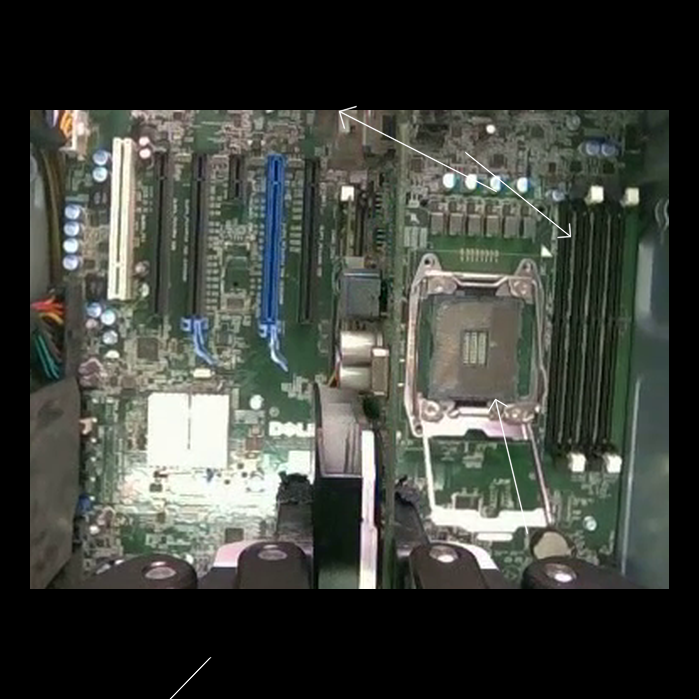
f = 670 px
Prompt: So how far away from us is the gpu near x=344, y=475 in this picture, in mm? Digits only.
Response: 130

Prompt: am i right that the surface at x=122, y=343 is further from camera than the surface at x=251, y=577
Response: Yes.

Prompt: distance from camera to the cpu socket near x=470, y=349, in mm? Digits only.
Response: 378

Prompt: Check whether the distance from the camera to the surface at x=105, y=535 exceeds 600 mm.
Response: No.

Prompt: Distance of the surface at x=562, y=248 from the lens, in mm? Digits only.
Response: 374

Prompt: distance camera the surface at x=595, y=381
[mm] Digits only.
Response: 386

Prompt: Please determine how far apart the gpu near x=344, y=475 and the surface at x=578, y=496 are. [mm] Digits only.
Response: 303

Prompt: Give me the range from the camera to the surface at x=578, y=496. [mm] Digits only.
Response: 396

